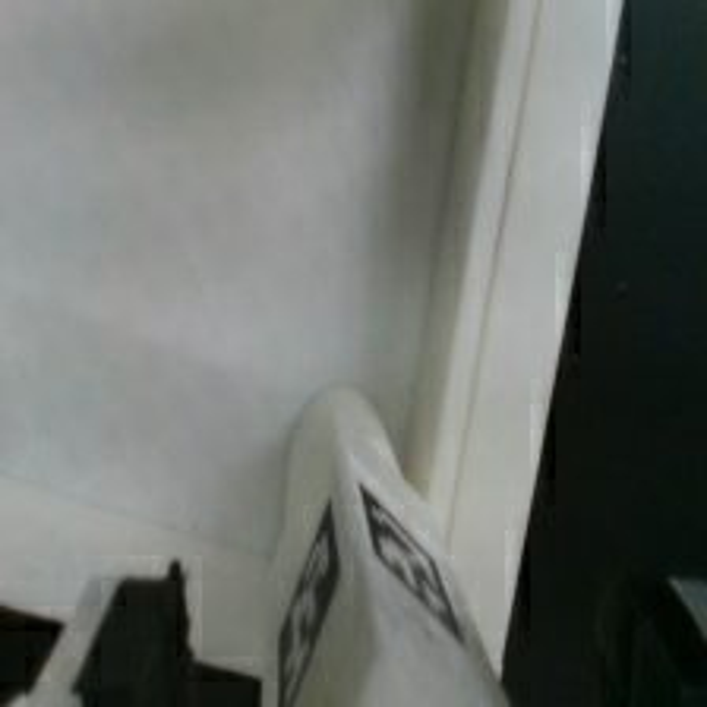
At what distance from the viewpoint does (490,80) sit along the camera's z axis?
0.397 ft

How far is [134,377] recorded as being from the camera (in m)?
0.14

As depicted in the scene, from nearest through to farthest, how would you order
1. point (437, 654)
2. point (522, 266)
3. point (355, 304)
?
point (437, 654)
point (522, 266)
point (355, 304)

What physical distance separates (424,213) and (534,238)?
33 mm

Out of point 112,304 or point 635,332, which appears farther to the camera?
point 635,332

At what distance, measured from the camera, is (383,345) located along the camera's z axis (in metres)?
0.15

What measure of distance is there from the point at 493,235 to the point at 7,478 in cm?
13.6

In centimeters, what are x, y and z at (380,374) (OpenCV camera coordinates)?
(0.7, 0.4, 15.0)

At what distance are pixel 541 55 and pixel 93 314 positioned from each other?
0.12 meters

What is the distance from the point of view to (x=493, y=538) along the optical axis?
5.23 inches

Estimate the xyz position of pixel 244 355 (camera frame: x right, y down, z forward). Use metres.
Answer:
(-0.033, 0.001, 0.144)

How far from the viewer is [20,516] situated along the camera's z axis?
13.0 cm

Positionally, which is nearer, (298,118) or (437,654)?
(437,654)

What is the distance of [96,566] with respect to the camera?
127 millimetres

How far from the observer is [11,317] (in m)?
0.13

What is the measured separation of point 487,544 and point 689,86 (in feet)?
0.34

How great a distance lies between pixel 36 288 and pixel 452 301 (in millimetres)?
111

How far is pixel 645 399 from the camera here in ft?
0.55

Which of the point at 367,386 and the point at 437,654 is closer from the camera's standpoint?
the point at 437,654

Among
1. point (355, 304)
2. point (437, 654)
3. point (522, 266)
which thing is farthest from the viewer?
point (355, 304)

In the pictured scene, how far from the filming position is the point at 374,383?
0.15 metres

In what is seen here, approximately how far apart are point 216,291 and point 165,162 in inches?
0.92

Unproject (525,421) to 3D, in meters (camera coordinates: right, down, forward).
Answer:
(0.043, 0.011, 0.130)
